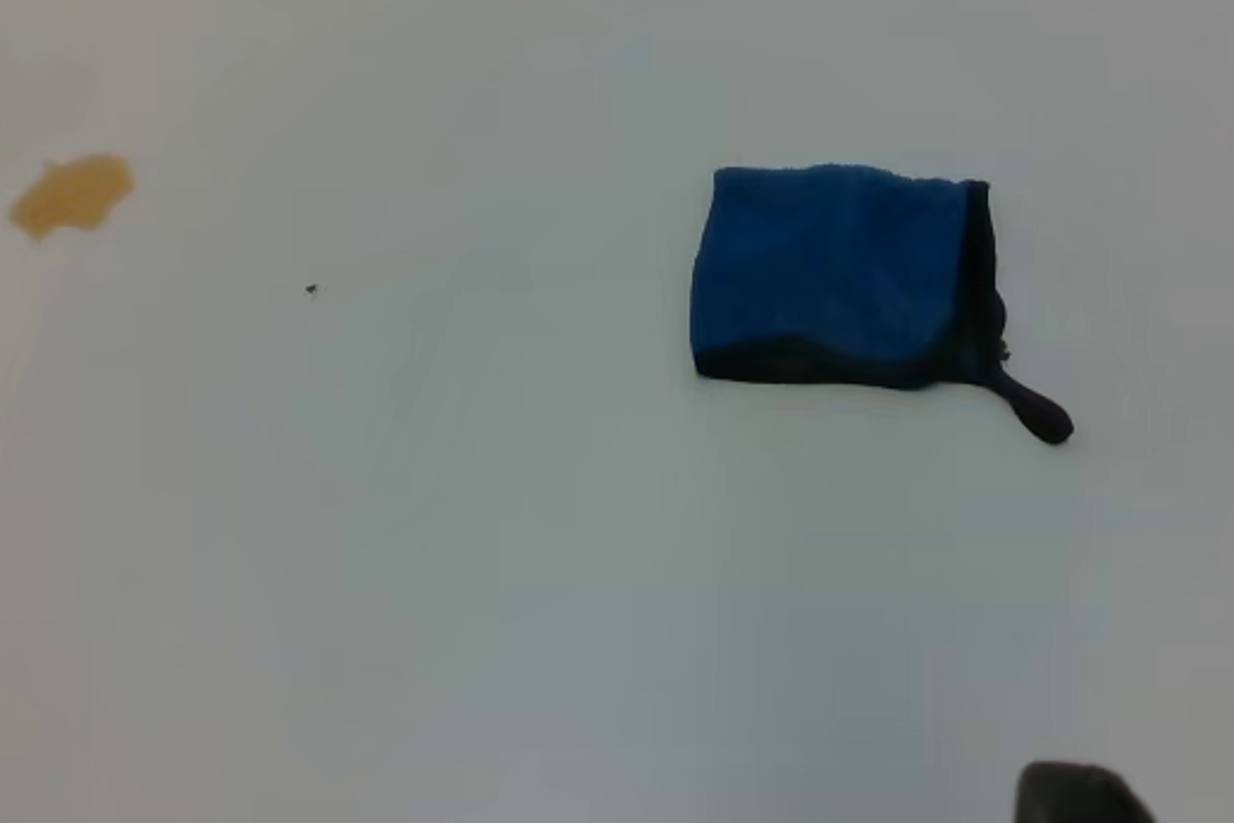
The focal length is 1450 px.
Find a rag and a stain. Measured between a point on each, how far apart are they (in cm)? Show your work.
Rag: at (843, 277), depth: about 58.6 cm
Stain: at (72, 192), depth: about 62.2 cm
Gap in the image plane: about 32.6 cm
Depth gap = 62.2 - 58.6 = 3.6 cm
Straight-line distance = sqrt(gap in the image plane^2 + depth gap^2) = sqrt(32.6^2 + 3.6^2) = 32.8 cm
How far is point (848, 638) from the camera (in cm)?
51.7
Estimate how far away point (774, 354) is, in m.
0.570
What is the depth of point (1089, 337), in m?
0.592
